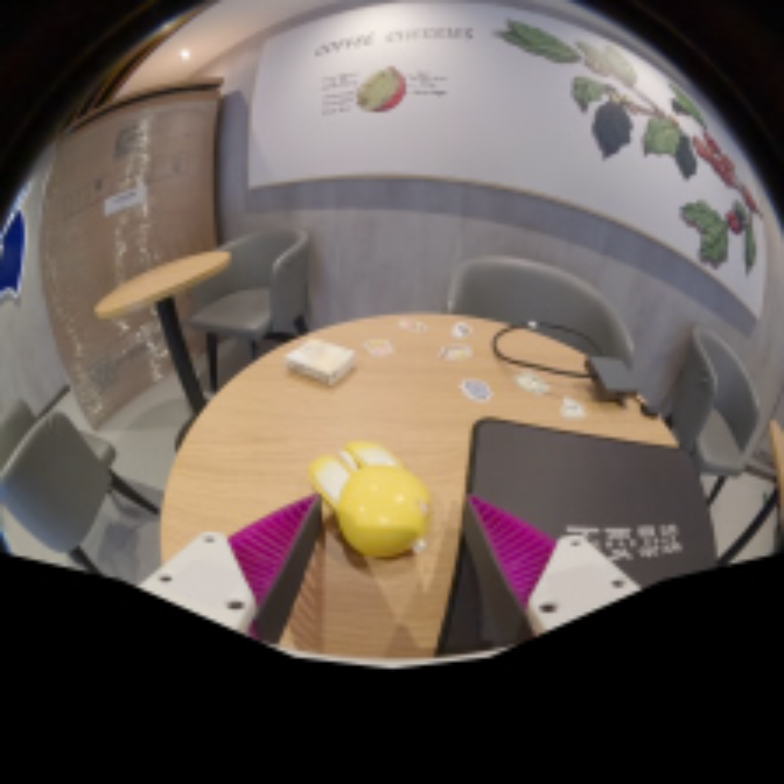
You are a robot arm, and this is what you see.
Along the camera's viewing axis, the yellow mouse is 6.5 inches out.
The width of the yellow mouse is 2.1 inches.
